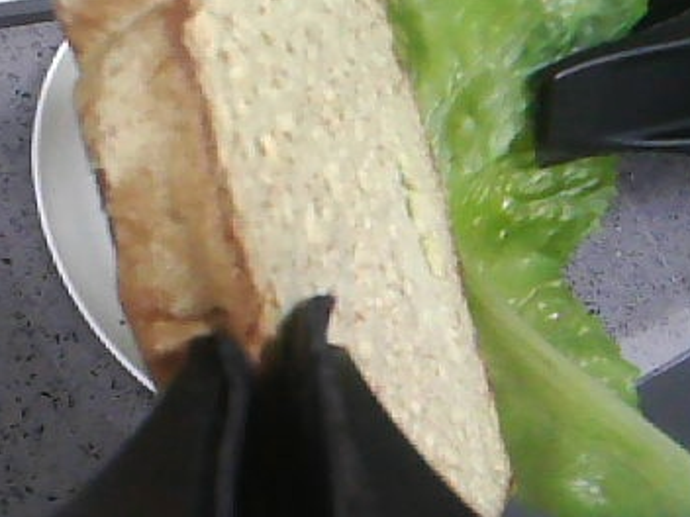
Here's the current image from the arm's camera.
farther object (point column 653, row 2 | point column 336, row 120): point column 653, row 2
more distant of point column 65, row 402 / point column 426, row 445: point column 65, row 402
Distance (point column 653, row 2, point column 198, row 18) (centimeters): 16.7
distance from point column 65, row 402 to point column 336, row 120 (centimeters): 16.6
